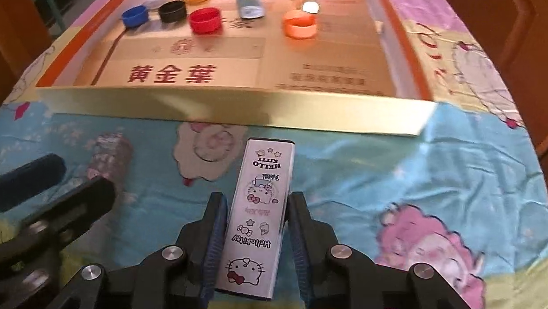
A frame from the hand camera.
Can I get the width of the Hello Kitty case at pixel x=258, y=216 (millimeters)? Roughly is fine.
24

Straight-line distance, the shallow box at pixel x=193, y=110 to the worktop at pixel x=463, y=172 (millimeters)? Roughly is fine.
180

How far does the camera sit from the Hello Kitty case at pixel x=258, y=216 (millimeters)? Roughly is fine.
114

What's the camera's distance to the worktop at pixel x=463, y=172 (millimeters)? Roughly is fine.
140

